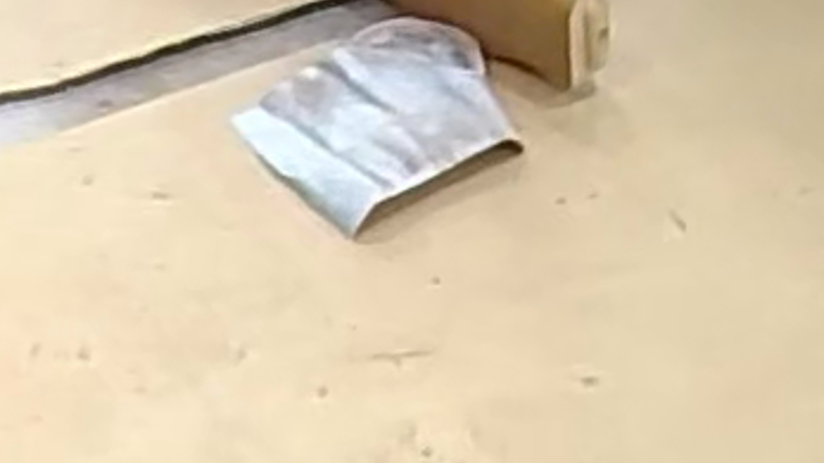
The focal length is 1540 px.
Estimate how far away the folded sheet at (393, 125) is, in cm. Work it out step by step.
Edge pixels: (260, 161), (478, 43)
Actual size ≈ 13.3 cm
Size in the image = √((478 − 260)² + (161 − 43)²) = 248 px
Depth = focal length × actual size ÷ size in the image = 1540 × 13.3 ÷ 248 = 82.6 cm
